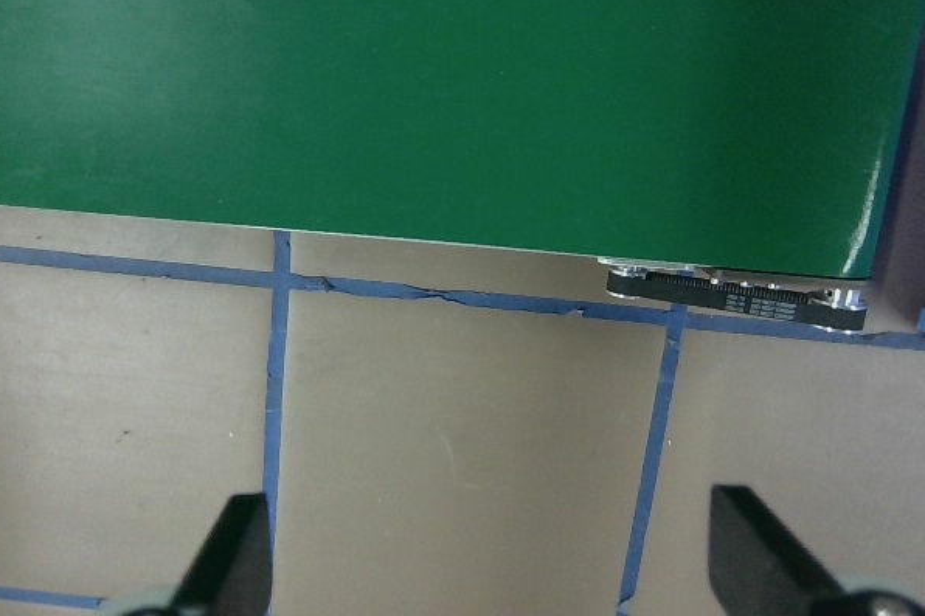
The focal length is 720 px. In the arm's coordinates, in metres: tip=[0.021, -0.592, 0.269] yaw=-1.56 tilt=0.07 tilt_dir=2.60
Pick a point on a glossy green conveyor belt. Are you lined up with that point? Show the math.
Glossy green conveyor belt: at (222, 61)
Going straight down, the gripper lands at: (469, 273)
Offset right in the image ≈ -0.116 m
Offset up in the image ≈ 0.117 m
Image right, in the arm's axes = (cos(yaw), sin(yaw)) = (cos(-1.56), sin(-1.56)) = (0.011, -1.000)
Image up, in the arm's axes = (-sin(yaw), cos(yaw)) = (1.000, 0.011)
Move = offset right × image right + offset up × image up = -0.116 × (0.011, -1.000) + 0.117 × (1.000, 0.011) = (0.116, 0.117) m
Goal = tip + move = (0.021, -0.592) + (0.116, 0.117) = (0.137, -0.475) m
Length of the move = √(0.116² + 0.117²) = 0.165 m
Lined up (within 0.02 m)? 0.165 ≥ 0.02, so no
